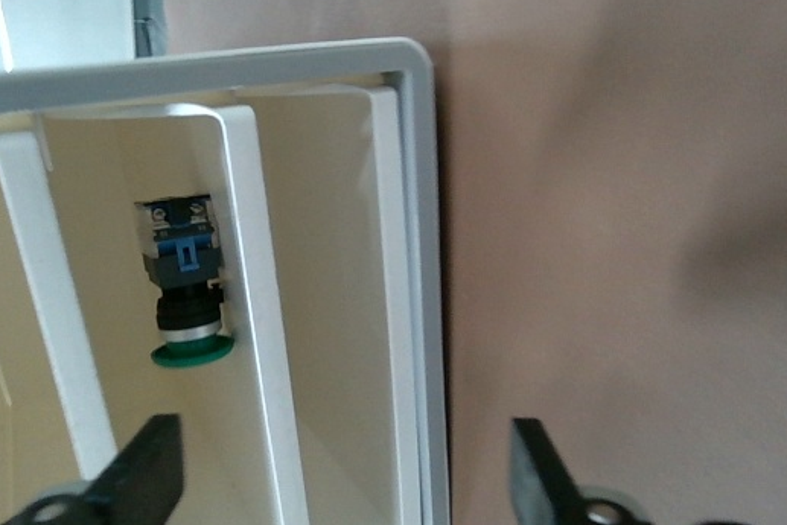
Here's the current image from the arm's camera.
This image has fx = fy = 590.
Query: camera to the green-capped button located at (187,291) distance pls
Round it.
Result: Around 11 inches
Query: To point the jaws dead-on at the green-capped button located at (187,291), how much should they move horizontally and vertically in the gripper's frame? Round it.
Result: 3 inches left; 1 inch up
